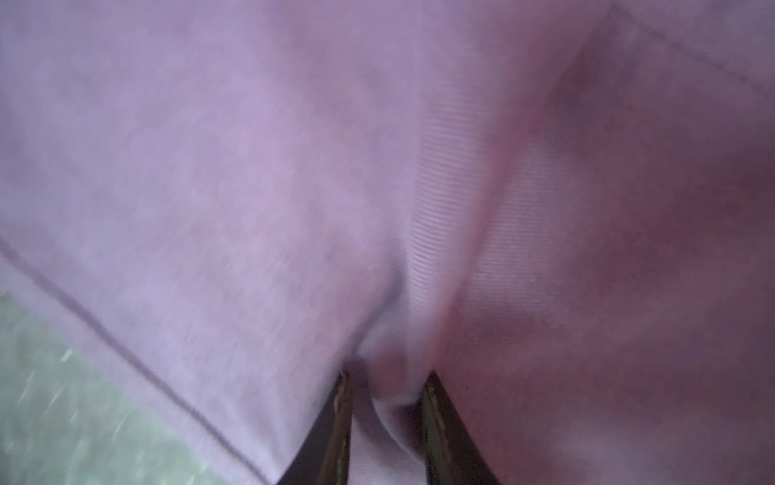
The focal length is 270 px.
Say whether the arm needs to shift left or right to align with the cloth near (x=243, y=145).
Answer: It's left for the cloth near (x=243, y=145).
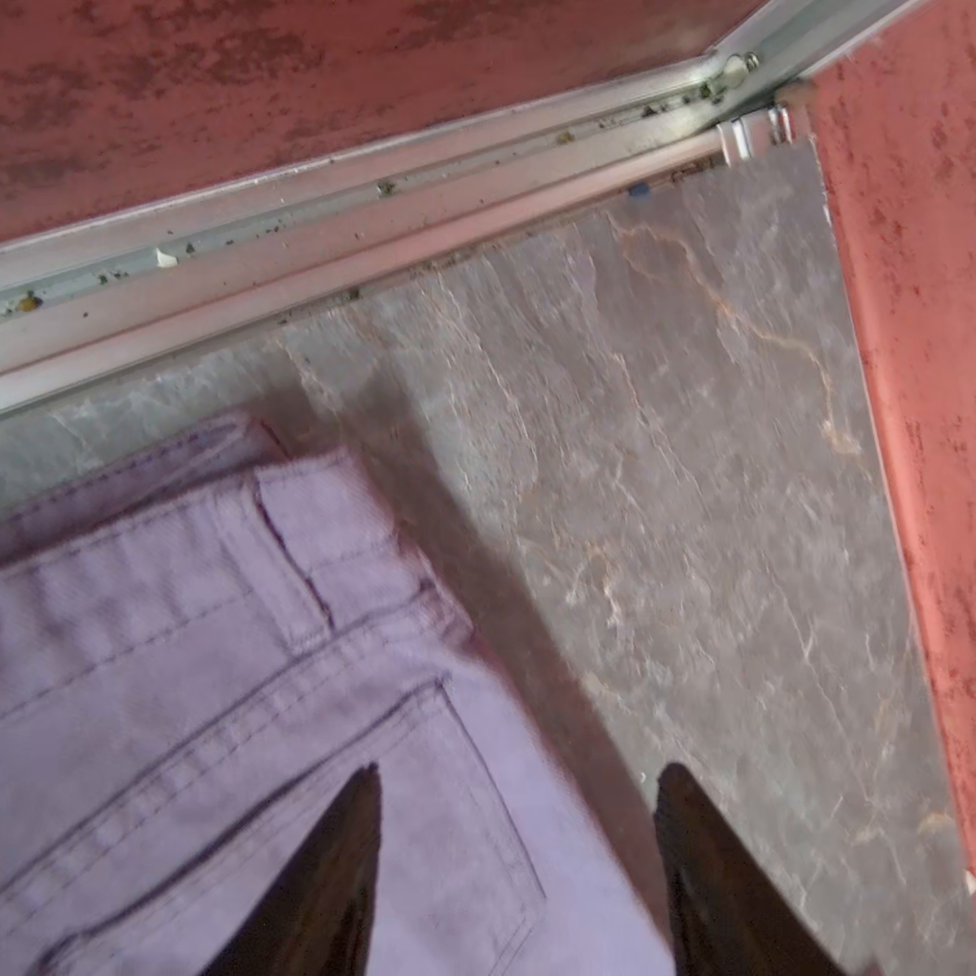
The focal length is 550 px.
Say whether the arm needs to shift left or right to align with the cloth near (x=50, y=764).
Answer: It's left for the cloth near (x=50, y=764).
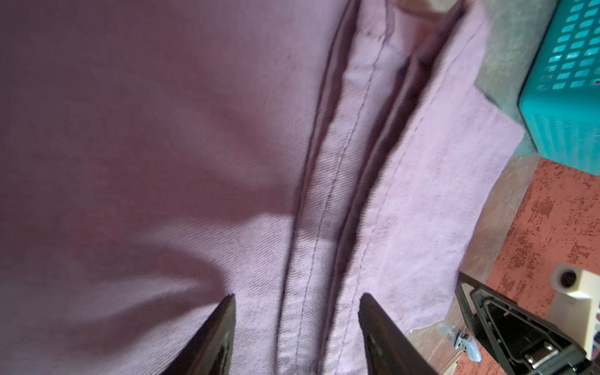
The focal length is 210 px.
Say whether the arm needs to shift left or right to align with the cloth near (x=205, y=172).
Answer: It's left for the cloth near (x=205, y=172).
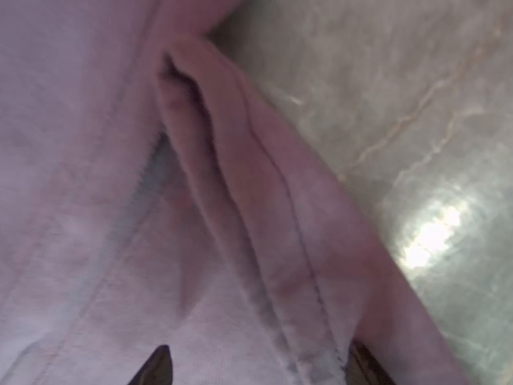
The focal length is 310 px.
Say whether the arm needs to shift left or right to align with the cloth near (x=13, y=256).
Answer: It's left for the cloth.
